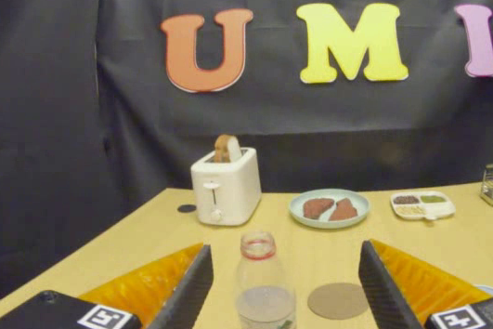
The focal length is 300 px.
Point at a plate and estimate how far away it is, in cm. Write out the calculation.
Position in the image: (329, 192)
Opposite edges: (289, 209), (369, 209)
Apparent span = 369 − 289 = 80 px
Actual span ≈ 19.9 cm
Depth = focal length × actual span / apparent span = 300 × 19.9 / 80 = 74.6 cm
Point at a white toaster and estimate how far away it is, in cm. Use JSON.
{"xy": [226, 181], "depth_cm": 63.0}
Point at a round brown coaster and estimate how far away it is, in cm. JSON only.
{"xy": [337, 302], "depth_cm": 36.6}
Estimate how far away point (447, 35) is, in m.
0.840
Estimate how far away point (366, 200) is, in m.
0.704
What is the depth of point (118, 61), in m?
0.900
